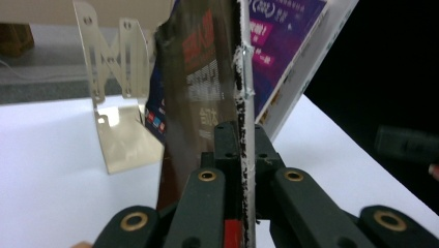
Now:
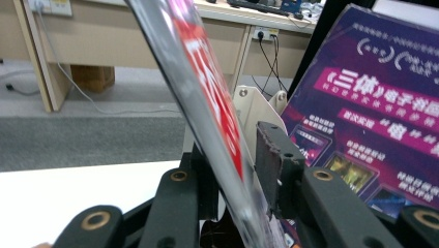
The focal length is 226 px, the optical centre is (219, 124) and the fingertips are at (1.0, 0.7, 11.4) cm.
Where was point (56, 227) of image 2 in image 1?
out of view
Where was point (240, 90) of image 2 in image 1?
[124, 22]
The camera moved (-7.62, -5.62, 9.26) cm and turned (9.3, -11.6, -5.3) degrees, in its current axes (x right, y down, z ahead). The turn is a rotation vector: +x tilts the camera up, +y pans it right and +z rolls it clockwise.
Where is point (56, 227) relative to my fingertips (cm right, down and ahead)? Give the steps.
Match in image 1: out of view, so can't triangulate
Estimated depth ≈ 23.9 cm
Right of the camera ≈ -17.5 cm
Down from the camera ≈ 11.2 cm
From the fingertips = (right, down, depth) - fingertips = (-17.5, 11.2, 23.9) - (1.0, 0.7, 11.4) = (-18.5, 10.5, 12.5) cm
Would closing now pinch that exact spot? no
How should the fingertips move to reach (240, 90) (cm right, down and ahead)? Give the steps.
Match in image 1: (124, 22)
Lens distortion: small
Without the rotation = (124, 22) rotated by (-9.3, 11.6, 5.3) degrees = (185, 62)
Disparity in x = 185 - 240 = -55 px
Pixels from centre = 185 - 219 = -34 px
Depth = (focal length · move right - pixels from centre · move ahead) / disparity = (226 · (-7.62) - (-34) · 9.26) / (-55) = (-1722.12 - (-314.84)) / (-55) = -1407.28 / (-55) = 25.6 cm
Right of the camera = (x - centre x) · depth / focal length = (240 - 219) · 25.6 / 226 = 2.4 cm
Down from the camera = (y - centre y) · depth / focal length = (90 - 124) · 25.6 / 226 = -3.9 cm
From the fingertips = (right, down, depth) - fingertips = (2.4, -3.9, 25.6) - (1.0, 0.7, 11.4) = (1.4, -4.6, 14.2) cm
Would closing now pinch that exact spot? no
